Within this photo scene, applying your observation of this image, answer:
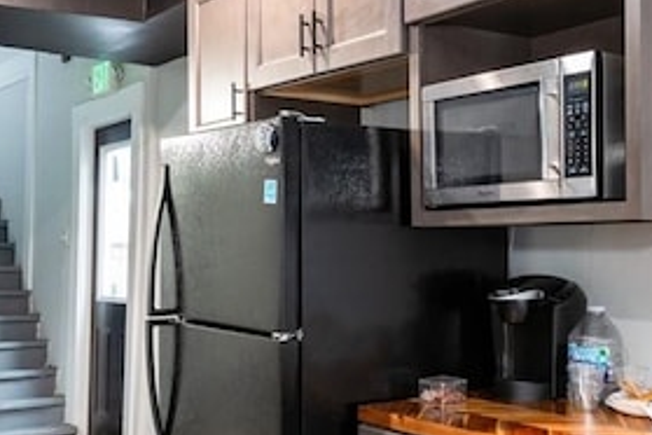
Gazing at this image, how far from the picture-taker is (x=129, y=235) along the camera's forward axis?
195 inches

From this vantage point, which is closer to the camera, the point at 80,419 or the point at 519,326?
the point at 519,326

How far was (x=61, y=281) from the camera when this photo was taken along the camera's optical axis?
620 cm

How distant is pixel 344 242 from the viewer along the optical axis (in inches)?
92.6

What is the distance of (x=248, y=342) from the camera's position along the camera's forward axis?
240 centimetres

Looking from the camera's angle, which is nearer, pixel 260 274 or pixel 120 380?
pixel 260 274

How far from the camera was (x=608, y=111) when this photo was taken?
1.89 metres

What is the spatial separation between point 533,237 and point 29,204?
16.3 feet

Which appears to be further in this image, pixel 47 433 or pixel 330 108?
pixel 47 433

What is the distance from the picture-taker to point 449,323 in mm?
2530

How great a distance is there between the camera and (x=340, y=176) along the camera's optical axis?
7.74ft

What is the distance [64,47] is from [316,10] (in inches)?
80.8

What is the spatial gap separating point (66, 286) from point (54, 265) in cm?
32

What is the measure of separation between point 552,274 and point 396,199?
526mm

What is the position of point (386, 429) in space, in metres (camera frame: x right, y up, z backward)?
(0.15, -0.52, -2.24)

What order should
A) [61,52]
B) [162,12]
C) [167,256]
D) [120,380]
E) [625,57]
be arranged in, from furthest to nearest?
[120,380]
[61,52]
[162,12]
[167,256]
[625,57]

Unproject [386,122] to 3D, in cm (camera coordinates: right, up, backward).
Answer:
(21, 32, -319)

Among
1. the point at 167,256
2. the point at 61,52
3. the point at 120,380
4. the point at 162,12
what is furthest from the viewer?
the point at 120,380

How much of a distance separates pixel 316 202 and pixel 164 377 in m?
0.90

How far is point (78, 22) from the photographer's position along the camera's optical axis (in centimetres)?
388

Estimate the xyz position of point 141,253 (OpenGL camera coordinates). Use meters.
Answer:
(-0.94, -0.19, -4.81)

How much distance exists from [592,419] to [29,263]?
18.0ft

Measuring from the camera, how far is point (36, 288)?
21.9 feet
